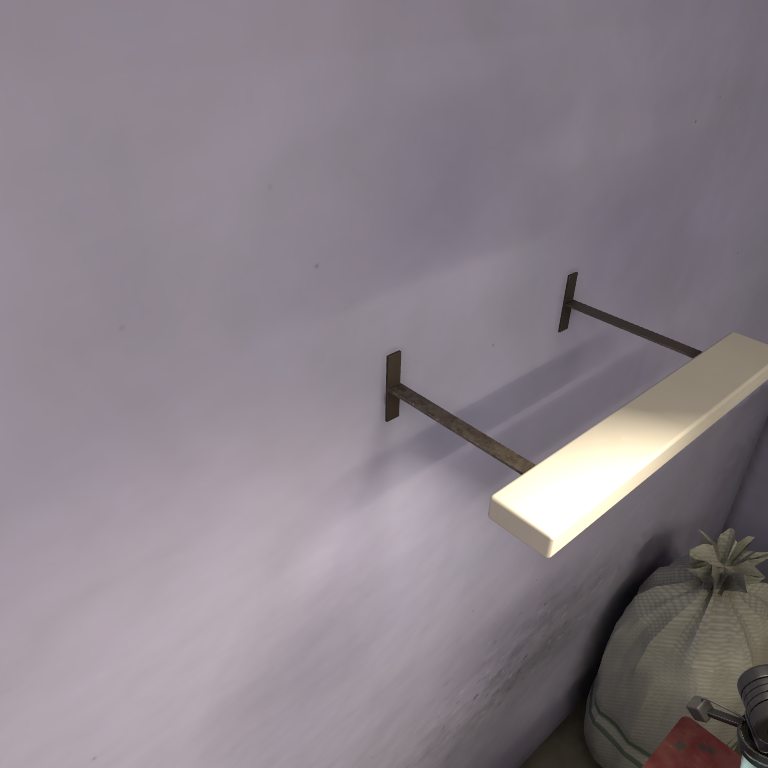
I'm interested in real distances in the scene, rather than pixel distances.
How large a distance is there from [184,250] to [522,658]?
129.9 cm

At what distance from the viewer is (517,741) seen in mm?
1772

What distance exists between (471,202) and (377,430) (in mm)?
279

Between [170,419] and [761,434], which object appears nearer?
[170,419]

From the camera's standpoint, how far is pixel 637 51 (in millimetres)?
837

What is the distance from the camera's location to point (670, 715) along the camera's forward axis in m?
1.621

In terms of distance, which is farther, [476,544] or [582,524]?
[476,544]

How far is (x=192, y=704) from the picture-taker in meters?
0.785

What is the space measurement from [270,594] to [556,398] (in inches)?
21.56

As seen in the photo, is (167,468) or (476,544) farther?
(476,544)

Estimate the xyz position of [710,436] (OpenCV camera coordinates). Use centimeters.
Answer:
(85.8, 13.8, 179.4)

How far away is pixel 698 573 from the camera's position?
1.584 meters

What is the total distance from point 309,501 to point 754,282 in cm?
121.8

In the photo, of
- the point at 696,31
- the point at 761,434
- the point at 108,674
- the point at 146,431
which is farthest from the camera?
the point at 761,434

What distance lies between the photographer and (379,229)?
0.669 meters

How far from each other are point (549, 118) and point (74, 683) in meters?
0.770

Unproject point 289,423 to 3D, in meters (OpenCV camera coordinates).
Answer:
(-0.097, 0.040, 0.698)

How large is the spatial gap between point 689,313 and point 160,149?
112.3cm

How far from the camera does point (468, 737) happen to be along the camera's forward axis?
4.901 ft

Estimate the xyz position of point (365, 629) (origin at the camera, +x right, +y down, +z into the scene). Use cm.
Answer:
(-2.7, 35.4, 98.4)

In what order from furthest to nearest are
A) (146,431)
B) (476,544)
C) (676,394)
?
(476,544)
(676,394)
(146,431)

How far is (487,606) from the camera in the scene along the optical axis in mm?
1255

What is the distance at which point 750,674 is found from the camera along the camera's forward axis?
853 mm
